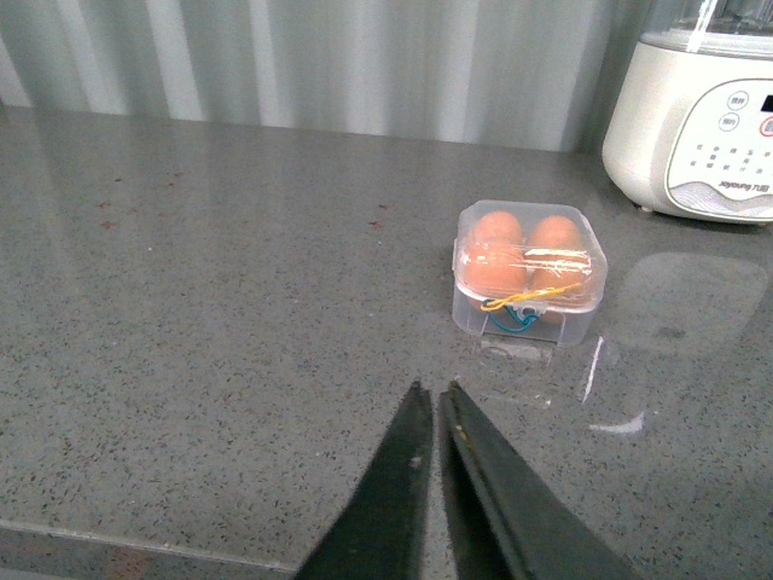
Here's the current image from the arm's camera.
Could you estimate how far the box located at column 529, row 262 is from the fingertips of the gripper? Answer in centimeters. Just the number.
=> 23.8
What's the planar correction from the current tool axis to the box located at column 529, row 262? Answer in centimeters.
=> right by 8.7 and down by 7.0
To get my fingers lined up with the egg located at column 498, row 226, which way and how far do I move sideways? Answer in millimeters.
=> right by 73
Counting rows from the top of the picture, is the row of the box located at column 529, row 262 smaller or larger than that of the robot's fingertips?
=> smaller
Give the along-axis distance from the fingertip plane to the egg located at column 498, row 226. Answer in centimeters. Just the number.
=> 25.1
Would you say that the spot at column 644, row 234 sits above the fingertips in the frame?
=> yes
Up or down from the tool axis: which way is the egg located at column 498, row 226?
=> down
